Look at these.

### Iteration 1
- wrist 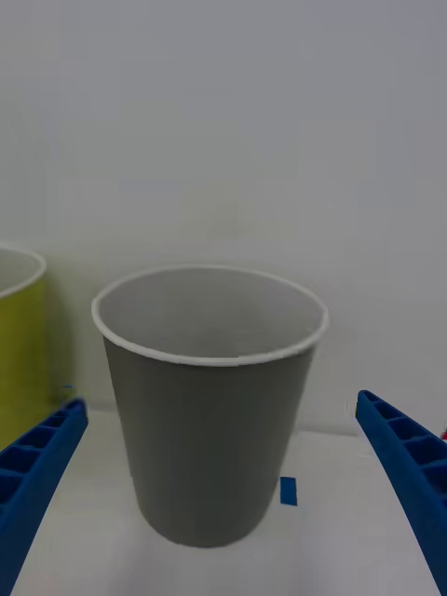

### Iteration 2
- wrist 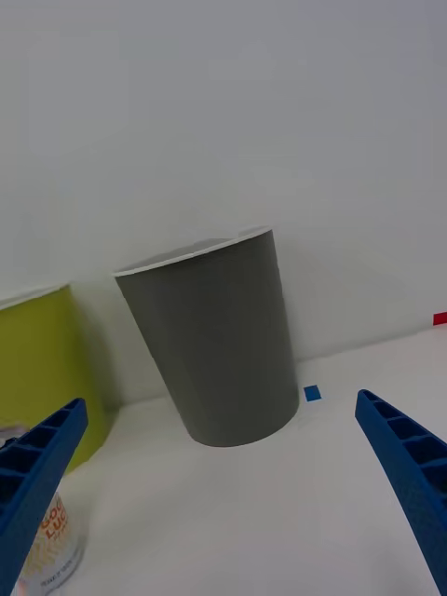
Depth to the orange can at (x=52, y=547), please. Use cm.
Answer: 30.1 cm
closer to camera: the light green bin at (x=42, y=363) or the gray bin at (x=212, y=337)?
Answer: The gray bin
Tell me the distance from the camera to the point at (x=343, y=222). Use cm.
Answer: 53.4 cm
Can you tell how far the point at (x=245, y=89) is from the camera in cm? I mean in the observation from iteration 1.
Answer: 34.5 cm
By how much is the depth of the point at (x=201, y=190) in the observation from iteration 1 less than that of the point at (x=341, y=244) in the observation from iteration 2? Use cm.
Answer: 15.3 cm
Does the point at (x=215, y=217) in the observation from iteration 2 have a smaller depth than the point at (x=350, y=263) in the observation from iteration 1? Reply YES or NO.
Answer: NO
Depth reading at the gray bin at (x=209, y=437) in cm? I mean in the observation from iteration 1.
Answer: 27.8 cm
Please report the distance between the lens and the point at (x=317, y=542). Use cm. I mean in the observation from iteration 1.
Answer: 36.3 cm
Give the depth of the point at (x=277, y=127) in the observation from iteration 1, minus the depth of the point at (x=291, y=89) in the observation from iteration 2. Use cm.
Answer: -13.0 cm
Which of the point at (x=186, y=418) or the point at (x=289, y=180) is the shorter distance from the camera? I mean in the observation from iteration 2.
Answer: The point at (x=186, y=418)
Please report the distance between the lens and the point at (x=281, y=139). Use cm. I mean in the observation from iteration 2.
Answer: 50.4 cm
